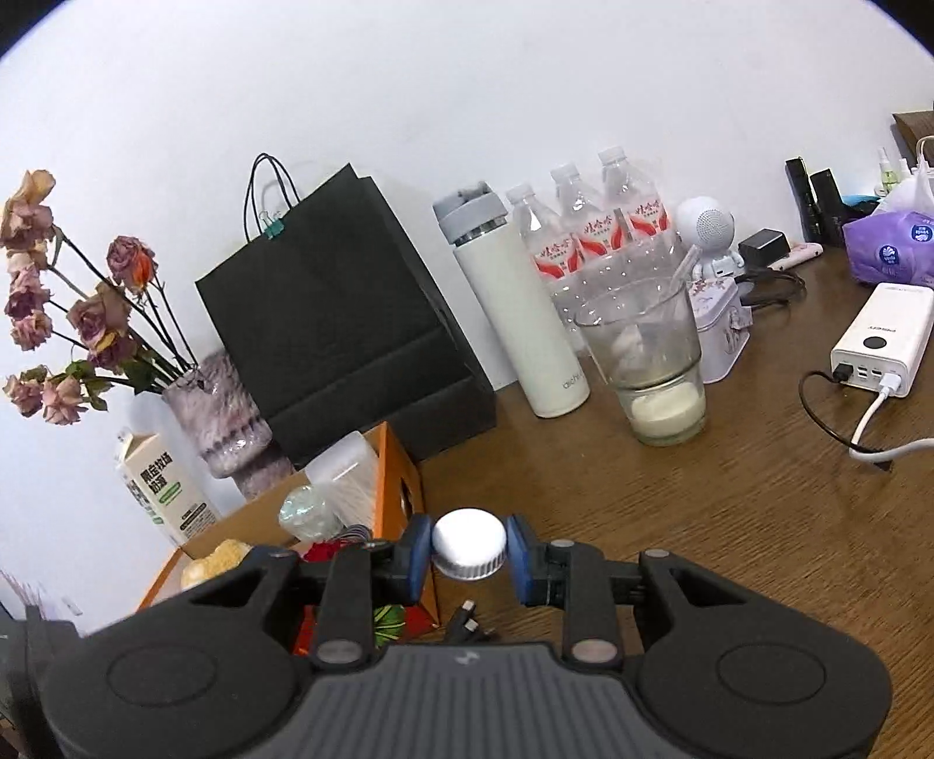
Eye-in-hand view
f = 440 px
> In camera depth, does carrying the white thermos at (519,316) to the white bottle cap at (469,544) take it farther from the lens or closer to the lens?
closer
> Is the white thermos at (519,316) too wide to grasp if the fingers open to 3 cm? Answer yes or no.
yes
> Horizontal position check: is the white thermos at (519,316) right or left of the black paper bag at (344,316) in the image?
right
